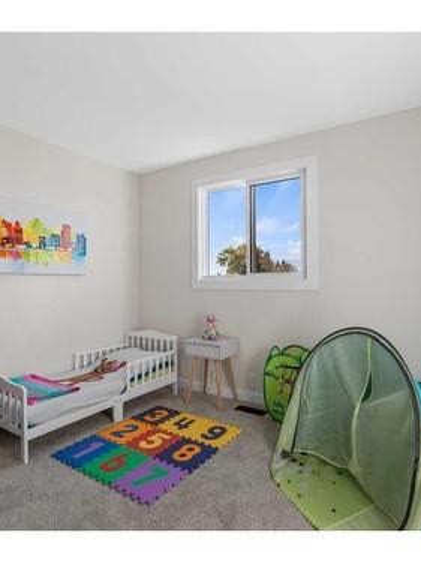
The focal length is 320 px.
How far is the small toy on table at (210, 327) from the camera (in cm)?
311.5
